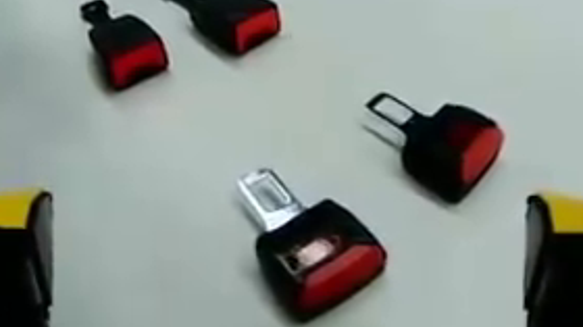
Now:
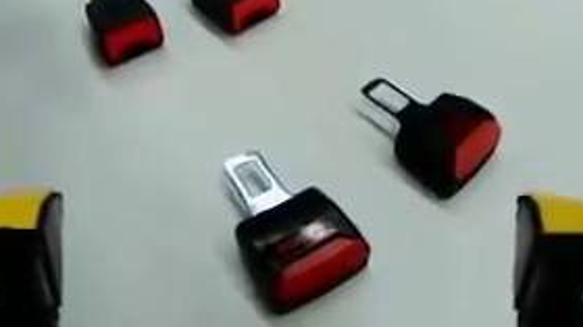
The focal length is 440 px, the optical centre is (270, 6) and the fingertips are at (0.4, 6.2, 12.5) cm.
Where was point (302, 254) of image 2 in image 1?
[322, 263]
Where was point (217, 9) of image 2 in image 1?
[220, 31]
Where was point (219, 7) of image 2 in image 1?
[222, 29]
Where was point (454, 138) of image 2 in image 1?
[460, 146]
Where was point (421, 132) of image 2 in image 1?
[427, 142]
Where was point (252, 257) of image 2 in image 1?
[273, 269]
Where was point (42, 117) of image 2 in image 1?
[50, 142]
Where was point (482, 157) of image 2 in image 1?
[486, 162]
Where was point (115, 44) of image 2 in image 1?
[120, 69]
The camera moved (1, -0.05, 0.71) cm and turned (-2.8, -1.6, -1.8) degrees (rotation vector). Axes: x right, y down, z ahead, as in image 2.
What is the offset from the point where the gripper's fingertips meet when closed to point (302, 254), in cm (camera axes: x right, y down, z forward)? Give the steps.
Match in image 1: (322, 263)
Lens distortion: too large to triangulate
Depth ~ 16.6 cm
Right of the camera ~ 1.3 cm
Down from the camera ~ 10.6 cm
Offset = (right, down, depth) - fingertips = (1.3, 10.6, 16.6) - (0.4, 6.2, 12.5) = (0.9, 4.4, 4.1) cm
Would closing now pinch that exact spot? no
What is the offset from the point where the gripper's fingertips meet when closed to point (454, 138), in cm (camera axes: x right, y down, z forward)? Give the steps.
Match in image 1: (460, 146)
Lens distortion: too large to triangulate
Depth ~ 20.6 cm
Right of the camera ~ 9.5 cm
Down from the camera ~ 6.8 cm
Offset = (right, down, depth) - fingertips = (9.5, 6.8, 20.6) - (0.4, 6.2, 12.5) = (9.1, 0.6, 8.1) cm
Would closing now pinch that exact spot? no
